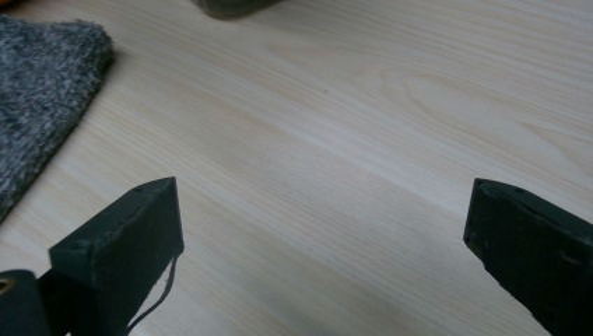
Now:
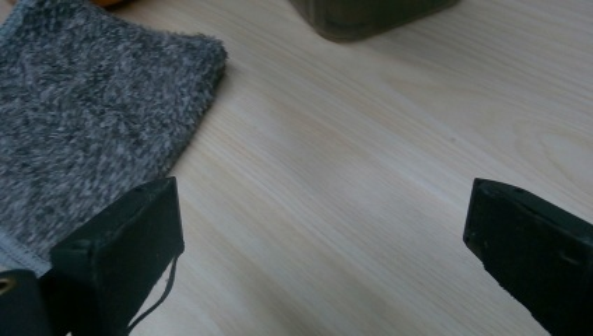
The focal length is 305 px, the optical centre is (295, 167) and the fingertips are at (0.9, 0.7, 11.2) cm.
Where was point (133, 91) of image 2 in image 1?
[13, 81]
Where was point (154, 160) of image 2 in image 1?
[33, 141]
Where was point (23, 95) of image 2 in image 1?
out of view
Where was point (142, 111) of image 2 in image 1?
[22, 98]
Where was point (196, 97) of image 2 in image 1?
[79, 80]
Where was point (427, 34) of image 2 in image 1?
[307, 4]
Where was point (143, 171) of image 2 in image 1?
[21, 152]
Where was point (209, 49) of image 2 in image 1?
[87, 34]
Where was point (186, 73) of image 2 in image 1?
[65, 58]
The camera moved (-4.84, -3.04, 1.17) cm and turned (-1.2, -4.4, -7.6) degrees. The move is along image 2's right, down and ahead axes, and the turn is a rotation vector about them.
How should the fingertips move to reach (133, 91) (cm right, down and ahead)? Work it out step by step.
Same point in image 1: (13, 81)
Lens distortion: small
With the camera's turn undone = (13, 81) rotated by (1.2, 4.4, 7.6) degrees = (65, 47)
Shift in x = 65 − 133 = -68 px
Pixels from centre = 65 − 295 = -230 px
Depth = (focal length × move right − pixels from centre × move ahead) ÷ shift = (305 × (-4.84) − (-230) × 1.17) ÷ (-68) = (-1476.2 − (-269.1)) ÷ (-68) = -1207.1 ÷ (-68) = 17.8 cm
Right of the camera ≈ -9.6 cm
Down from the camera ≈ -4.5 cm
From the fingertips = (right, down, depth) − fingertips = (-9.6, -4.5, 17.8) − (0.9, 0.7, 11.2) = (-10.5, -5.2, 6.6) cm
Between the fingers? no
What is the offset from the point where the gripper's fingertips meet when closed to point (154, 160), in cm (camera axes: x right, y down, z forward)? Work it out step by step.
Same point in image 1: (33, 141)
Lens distortion: small
With the camera's turn undone = (33, 141) rotated by (1.2, 4.4, 7.6) degrees = (76, 105)
Shift in x = 76 − 154 = -78 px
Pixels from centre = 76 − 295 = -219 px
Depth = (focal length × move right − pixels from centre × move ahead) ÷ shift = (305 × (-4.84) − (-219) × 1.17) ÷ (-78) = (-1476.2 − (-256.23)) ÷ (-78) = -1219.97 ÷ (-78) = 15.6 cm
Right of the camera = (x − centre x) × depth ÷ focal length = (154 − 295) × 15.6 ÷ 305 = -7.2 cm
Down from the camera = (y − centre y) × depth ÷ focal length = (160 − 167) × 15.6 ÷ 305 = -0.4 cm
From the fingertips = (right, down, depth) − fingertips = (-7.2, -0.4, 15.6) − (0.9, 0.7, 11.2) = (-8.1, -1.1, 4.4) cm
Between the fingers? no
